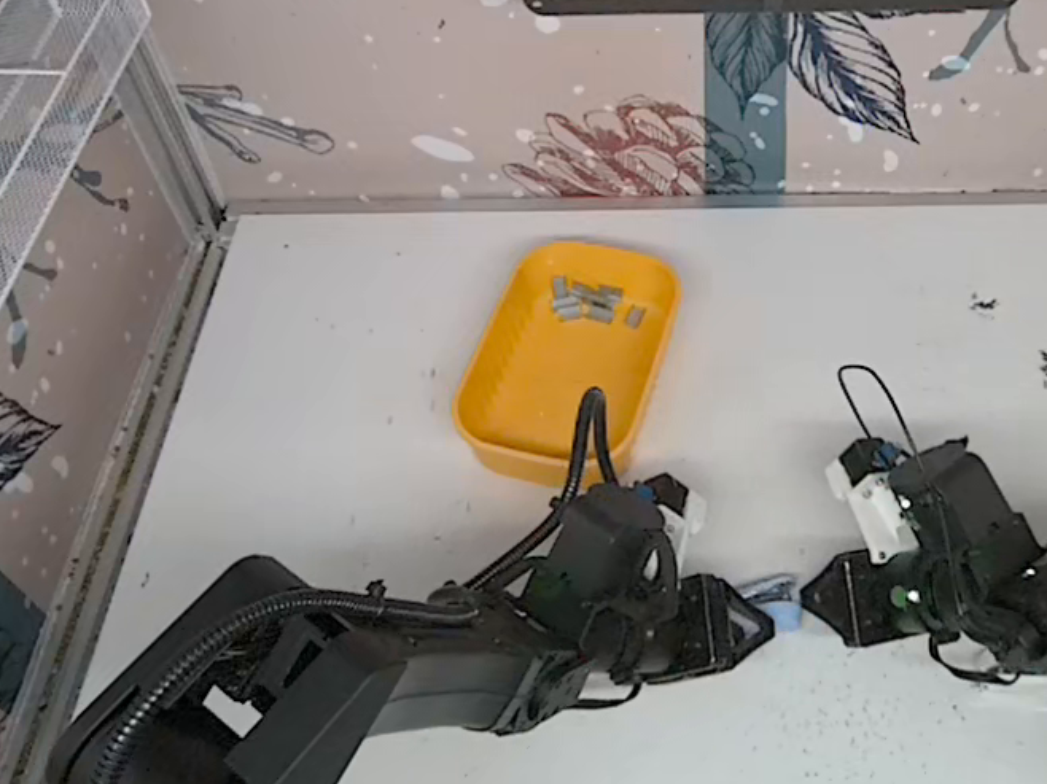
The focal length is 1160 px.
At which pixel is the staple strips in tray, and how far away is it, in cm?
(570, 299), 114.7 cm
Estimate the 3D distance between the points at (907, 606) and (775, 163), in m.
0.574
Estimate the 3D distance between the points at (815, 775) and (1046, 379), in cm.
43.6
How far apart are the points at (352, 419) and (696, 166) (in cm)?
44.7
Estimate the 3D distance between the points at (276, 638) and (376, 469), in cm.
50.5
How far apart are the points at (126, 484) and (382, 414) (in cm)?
24.5
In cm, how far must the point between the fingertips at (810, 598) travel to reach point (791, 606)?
1.8
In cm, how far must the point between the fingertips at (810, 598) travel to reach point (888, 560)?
10.6
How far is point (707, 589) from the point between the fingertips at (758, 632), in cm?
11.0
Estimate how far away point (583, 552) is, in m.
0.735
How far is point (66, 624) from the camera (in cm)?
99.4
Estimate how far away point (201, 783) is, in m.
0.461
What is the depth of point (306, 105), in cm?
119.2
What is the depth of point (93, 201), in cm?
108.7
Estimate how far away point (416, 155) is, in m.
1.236
